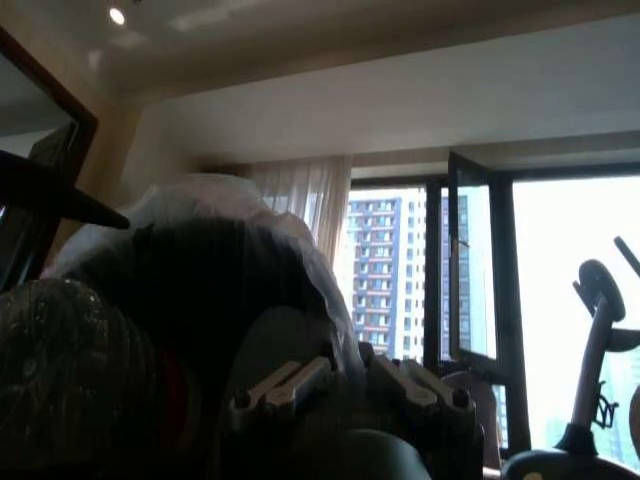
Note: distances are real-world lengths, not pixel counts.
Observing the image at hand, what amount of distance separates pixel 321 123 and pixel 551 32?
163.1 centimetres

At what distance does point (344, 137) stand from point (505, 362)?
1.876 metres

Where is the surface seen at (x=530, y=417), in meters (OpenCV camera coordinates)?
(1.471, 0.908, 2.290)

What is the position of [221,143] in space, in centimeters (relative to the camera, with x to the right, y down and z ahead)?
(-101.3, -77.2, 323.8)

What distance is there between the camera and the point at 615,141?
8.067 ft

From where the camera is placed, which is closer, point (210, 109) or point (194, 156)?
point (210, 109)

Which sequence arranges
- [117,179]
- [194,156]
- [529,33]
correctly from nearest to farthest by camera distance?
[529,33], [117,179], [194,156]

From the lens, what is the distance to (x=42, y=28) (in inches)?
98.81

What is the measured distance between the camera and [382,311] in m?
2.859

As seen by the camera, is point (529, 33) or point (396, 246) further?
point (396, 246)

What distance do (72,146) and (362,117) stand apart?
8.043ft

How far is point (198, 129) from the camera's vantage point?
3.076 m

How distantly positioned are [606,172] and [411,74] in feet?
5.955

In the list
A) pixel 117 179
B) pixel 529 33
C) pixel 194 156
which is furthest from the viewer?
pixel 194 156

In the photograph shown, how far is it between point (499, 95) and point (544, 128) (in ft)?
1.633

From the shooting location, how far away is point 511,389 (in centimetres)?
235.7

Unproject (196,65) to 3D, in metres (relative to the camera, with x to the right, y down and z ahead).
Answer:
(-1.066, -1.145, 2.726)

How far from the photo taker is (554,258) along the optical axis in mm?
2582

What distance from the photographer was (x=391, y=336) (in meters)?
2.761

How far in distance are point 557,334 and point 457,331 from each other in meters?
0.763

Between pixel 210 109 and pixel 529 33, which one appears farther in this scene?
pixel 210 109

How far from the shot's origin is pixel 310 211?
3141 millimetres

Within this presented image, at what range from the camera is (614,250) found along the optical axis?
7.906 feet
